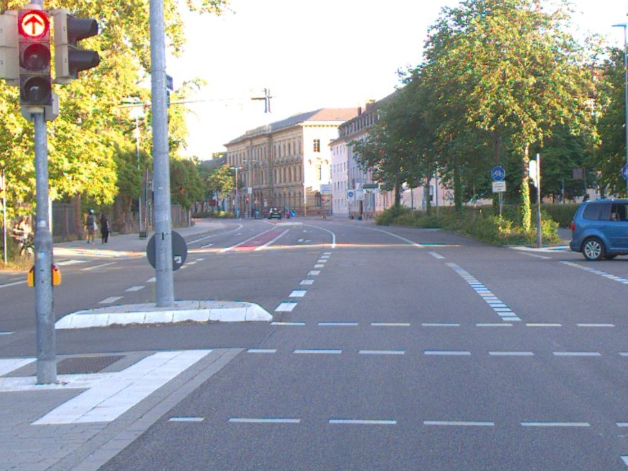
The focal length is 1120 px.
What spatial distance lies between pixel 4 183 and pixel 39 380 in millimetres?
27834

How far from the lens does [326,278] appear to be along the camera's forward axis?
975 inches

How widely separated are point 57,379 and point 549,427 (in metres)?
4.59

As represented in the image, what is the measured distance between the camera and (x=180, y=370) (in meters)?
10.7

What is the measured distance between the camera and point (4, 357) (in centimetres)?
1292

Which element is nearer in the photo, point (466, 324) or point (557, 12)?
point (466, 324)

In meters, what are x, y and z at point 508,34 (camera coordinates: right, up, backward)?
(7.21, 7.13, -40.96)

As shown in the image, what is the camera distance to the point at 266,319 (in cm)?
1545

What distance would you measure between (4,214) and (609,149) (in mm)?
28482

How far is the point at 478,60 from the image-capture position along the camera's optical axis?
4252 centimetres

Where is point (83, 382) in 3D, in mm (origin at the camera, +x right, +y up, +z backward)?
(-2038, -1240, -10204)

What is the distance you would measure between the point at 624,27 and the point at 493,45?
8132 mm

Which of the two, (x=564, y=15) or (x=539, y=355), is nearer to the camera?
(x=539, y=355)

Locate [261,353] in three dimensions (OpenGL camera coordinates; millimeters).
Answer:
(-546, -1181, -11943)

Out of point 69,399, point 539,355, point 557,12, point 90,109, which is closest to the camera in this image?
point 69,399

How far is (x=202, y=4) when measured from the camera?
136 ft

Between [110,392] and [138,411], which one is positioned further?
[110,392]

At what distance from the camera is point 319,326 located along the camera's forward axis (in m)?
14.7

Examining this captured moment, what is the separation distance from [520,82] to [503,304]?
2707 cm

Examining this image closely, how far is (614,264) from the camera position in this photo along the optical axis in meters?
28.0

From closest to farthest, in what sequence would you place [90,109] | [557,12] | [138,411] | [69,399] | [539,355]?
[138,411] → [69,399] → [539,355] → [90,109] → [557,12]

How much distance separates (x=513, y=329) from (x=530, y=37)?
27.7 meters

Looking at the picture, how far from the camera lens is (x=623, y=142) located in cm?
5169
